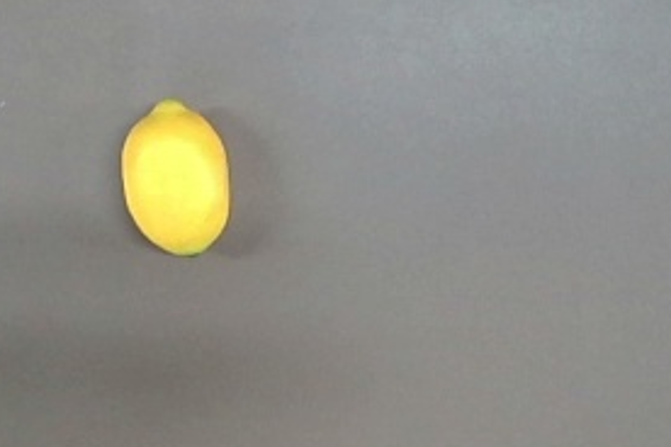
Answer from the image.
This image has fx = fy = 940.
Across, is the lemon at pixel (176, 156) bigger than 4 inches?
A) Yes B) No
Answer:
B
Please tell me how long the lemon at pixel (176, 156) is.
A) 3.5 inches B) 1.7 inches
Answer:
A
